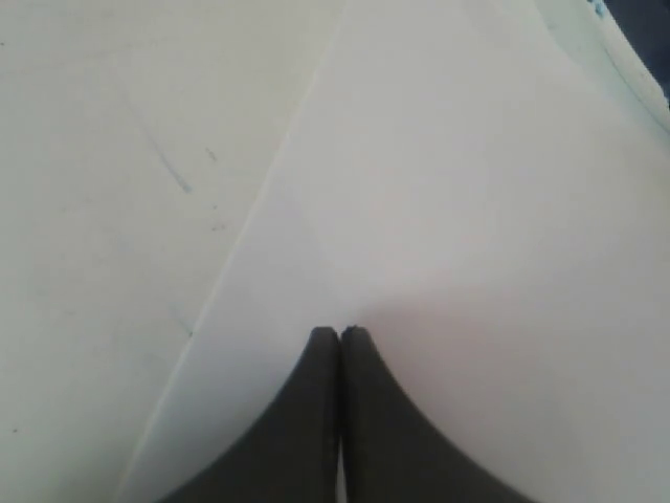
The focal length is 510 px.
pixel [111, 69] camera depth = 0.129m.
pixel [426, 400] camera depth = 0.134m.
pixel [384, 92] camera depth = 0.169m.
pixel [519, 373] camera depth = 0.150m.
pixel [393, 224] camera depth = 0.150m.
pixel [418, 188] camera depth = 0.160m.
